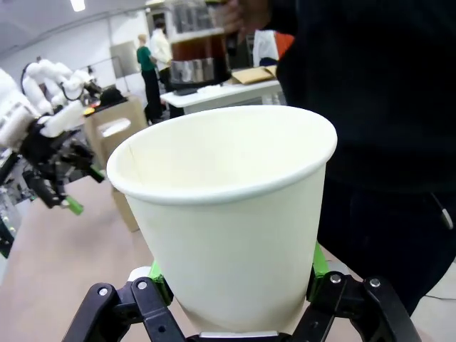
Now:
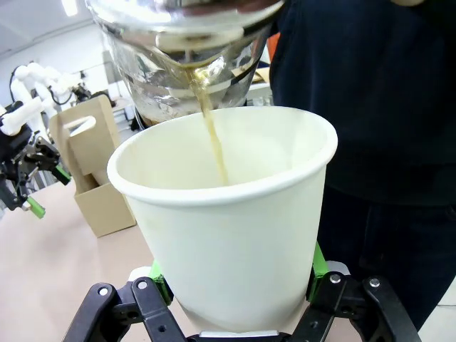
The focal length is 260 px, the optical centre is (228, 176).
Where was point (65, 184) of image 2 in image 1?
[99, 182]
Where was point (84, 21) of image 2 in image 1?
[90, 16]
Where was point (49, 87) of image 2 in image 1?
[61, 83]
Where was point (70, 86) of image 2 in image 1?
[82, 82]
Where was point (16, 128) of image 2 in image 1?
[58, 131]
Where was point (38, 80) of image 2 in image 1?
[49, 76]
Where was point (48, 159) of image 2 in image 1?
[82, 158]
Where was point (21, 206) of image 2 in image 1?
[59, 204]
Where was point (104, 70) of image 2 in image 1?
[111, 64]
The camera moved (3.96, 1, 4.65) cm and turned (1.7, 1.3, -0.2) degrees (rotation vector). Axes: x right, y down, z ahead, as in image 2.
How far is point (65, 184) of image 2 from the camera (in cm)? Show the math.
Match in image 1: (99, 182)
Lens distortion: too large to triangulate
Estimated depth: about 41.8 cm
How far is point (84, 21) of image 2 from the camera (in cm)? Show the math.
Match in image 1: (90, 16)
Lens distortion: too large to triangulate
Estimated depth: about 447.5 cm
